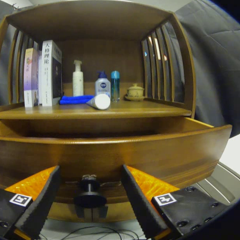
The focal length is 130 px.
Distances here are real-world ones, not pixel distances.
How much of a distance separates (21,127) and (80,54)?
0.465 meters

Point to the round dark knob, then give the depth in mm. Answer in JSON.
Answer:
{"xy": [90, 198], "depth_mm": 108}

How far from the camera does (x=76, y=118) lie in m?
0.247

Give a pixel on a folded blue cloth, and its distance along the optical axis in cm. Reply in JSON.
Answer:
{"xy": [76, 98], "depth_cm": 41.8}

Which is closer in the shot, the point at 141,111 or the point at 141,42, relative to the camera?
the point at 141,111

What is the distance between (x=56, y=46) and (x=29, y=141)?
447mm

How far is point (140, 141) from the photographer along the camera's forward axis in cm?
14.6

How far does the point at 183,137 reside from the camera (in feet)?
0.529

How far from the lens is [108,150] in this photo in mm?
140

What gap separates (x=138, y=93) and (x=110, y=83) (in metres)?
0.124

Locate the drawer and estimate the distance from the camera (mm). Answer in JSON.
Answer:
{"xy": [90, 156], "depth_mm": 138}

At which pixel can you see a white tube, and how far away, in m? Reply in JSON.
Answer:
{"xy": [100, 102], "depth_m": 0.283}

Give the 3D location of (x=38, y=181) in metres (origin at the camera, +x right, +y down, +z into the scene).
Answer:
(-0.073, 0.069, 0.089)

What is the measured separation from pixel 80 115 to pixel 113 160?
14.4 cm

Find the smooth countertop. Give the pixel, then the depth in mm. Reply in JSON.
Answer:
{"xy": [152, 110], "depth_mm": 305}

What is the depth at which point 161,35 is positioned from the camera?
0.395 metres

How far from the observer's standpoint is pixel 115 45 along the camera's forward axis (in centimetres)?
54.7

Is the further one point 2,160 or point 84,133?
point 84,133

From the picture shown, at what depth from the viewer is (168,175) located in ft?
0.577

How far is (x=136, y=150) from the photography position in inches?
5.85

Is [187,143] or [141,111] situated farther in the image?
[141,111]

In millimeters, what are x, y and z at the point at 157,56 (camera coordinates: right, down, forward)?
(169, -292, 450)
